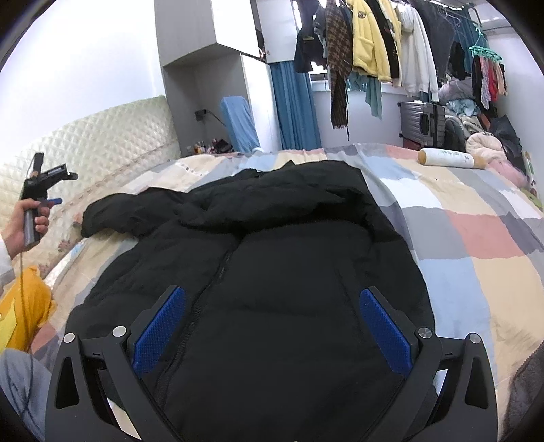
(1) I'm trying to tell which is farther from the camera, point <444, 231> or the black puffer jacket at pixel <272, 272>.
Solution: Point <444, 231>.
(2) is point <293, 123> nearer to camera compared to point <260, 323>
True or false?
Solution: False.
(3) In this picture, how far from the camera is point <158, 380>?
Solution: Around 145 mm.
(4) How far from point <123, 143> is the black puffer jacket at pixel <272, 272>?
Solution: Around 1067 mm.
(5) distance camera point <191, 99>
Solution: Around 1321 mm.
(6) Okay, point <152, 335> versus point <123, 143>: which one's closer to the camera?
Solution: Point <152, 335>.
